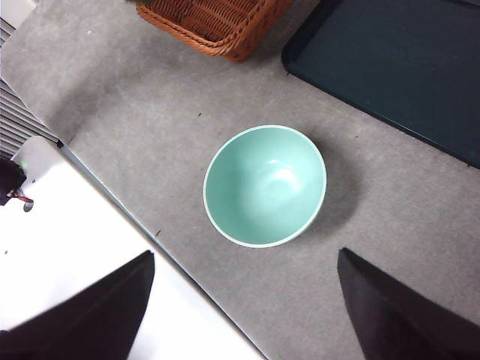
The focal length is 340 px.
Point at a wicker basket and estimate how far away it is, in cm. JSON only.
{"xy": [214, 33], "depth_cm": 46.7}
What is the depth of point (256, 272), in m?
0.346
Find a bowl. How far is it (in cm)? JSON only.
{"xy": [265, 181], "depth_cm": 36.9}
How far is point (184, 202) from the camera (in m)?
0.402
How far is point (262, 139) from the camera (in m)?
0.347
